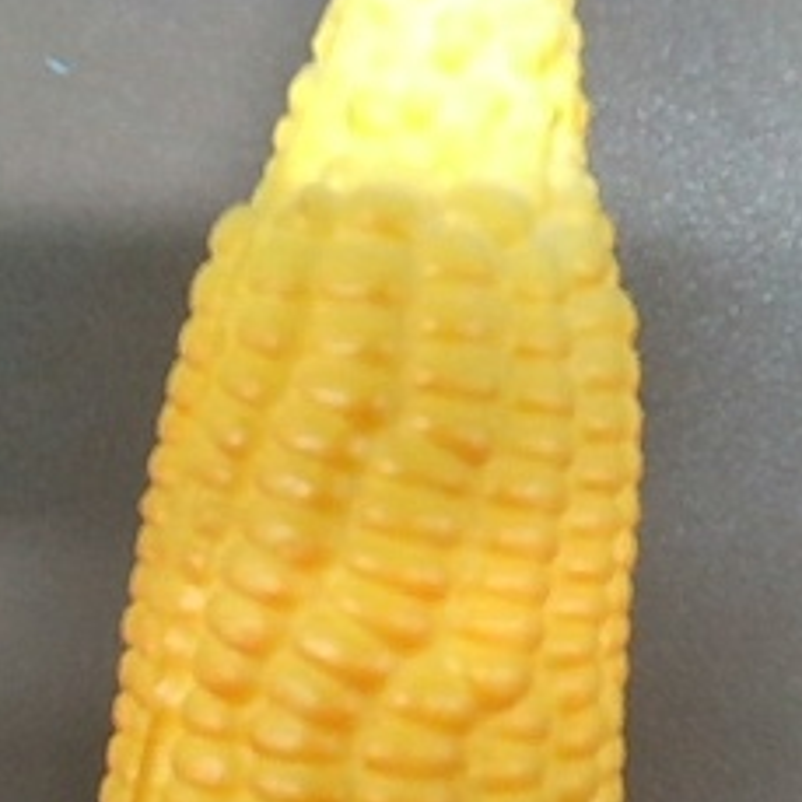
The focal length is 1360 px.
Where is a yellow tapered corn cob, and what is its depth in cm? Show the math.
Location: (379, 744)
Opposite edges: (130, 581), (628, 633)
Apparent size = sqrt((628 - 130)^2 + (633 - 581)^2) = 501 px
Real size: about 4.4 cm
Depth = focal length * real size / apparent size = 1360 * 4.4 / 501 = 11.9 cm
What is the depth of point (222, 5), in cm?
13.5
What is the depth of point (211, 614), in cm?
11.2
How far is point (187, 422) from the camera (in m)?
0.116
